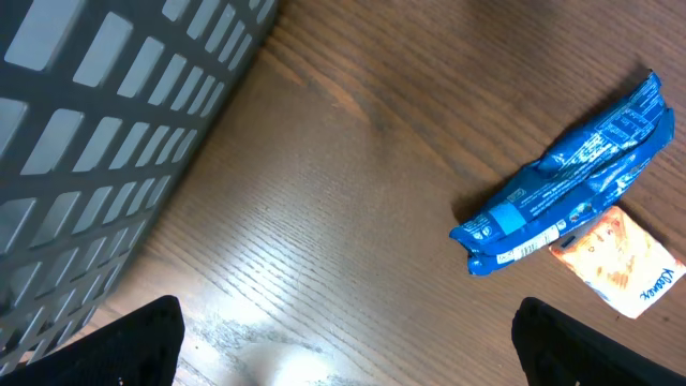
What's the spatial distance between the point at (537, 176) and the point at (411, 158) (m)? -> 0.10 metres
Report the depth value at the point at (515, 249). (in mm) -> 252 millimetres
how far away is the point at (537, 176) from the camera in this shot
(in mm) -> 266 millimetres
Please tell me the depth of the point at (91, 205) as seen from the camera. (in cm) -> 16 centimetres
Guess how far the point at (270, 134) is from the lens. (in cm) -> 28 centimetres
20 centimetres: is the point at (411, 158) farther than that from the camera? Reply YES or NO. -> YES
